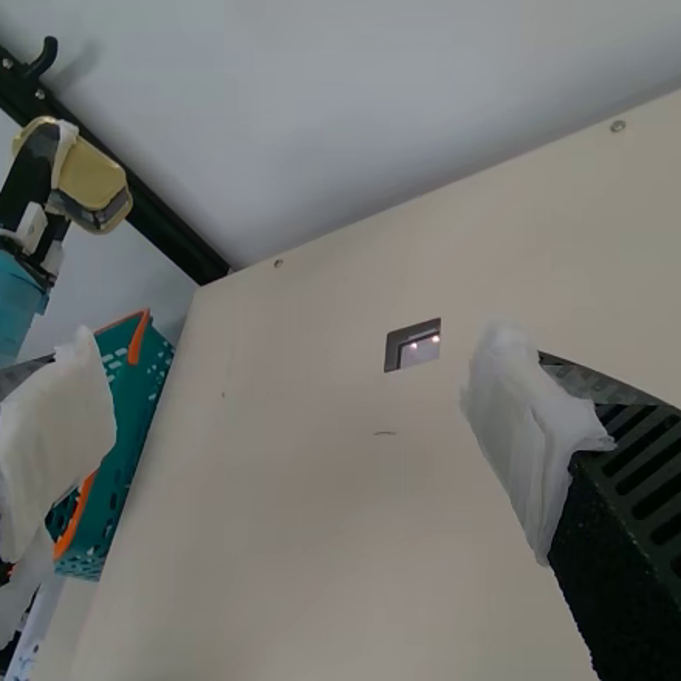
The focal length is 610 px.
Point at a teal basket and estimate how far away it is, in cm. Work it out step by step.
Pixel: (135, 355)
Opposite edges: (72, 575), (143, 312)
Size in the image = √((143 − 72)² + (575 − 312)²) = 272 px
Physical size ≈ 37.0 cm
Distance = focal length × physical size ÷ size in the image = 610 × 37.0 ÷ 272 = 83.0 cm
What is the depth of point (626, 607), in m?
0.075
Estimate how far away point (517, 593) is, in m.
0.426
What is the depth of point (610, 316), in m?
0.495
